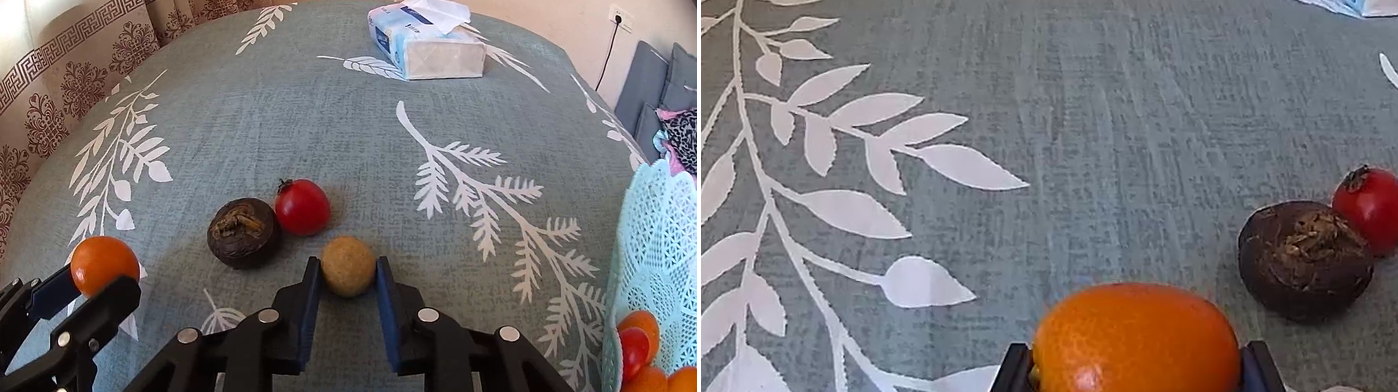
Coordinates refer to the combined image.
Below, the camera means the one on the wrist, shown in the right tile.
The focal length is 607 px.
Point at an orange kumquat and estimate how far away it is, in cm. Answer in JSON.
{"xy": [1135, 368], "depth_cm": 10.3}
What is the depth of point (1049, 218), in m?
0.196
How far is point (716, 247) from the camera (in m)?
0.169
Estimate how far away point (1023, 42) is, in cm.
26.3
